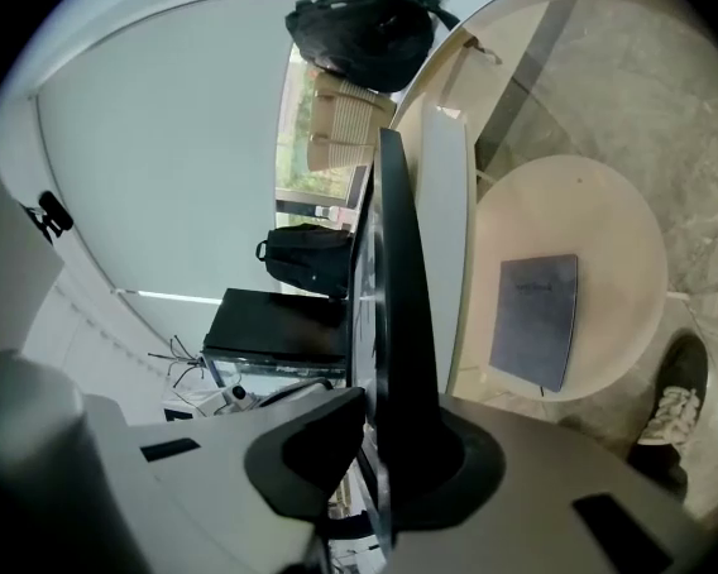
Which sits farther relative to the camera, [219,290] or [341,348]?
[219,290]

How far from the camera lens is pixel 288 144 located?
0.791 m

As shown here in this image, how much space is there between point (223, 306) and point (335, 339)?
630 mm

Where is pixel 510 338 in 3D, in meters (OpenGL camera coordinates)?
(0.280, -0.096, -0.289)

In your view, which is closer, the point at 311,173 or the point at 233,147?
the point at 233,147

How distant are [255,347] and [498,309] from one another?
937mm

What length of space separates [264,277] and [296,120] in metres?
0.949

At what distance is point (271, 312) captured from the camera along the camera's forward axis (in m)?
0.967

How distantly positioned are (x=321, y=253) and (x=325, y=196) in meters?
0.353

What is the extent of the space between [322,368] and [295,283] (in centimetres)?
45.9

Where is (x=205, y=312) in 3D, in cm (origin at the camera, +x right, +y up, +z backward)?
(-138.8, -22.7, -148.3)

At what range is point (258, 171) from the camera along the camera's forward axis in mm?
742

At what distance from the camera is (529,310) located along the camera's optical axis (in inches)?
10.00

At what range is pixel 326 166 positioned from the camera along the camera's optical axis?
0.648 m

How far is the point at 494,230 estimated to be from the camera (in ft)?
1.145

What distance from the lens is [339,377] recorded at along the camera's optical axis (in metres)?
0.922

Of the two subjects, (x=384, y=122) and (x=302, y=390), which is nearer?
(x=302, y=390)

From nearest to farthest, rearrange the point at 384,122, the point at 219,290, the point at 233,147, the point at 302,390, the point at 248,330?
the point at 302,390, the point at 384,122, the point at 233,147, the point at 248,330, the point at 219,290

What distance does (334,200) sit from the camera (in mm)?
995

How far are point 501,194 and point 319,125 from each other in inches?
22.98

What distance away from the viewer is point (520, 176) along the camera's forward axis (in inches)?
11.00

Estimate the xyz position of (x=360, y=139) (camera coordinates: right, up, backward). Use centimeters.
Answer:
(-0.1, 49.0, -54.8)

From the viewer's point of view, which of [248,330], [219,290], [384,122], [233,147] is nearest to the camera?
[384,122]
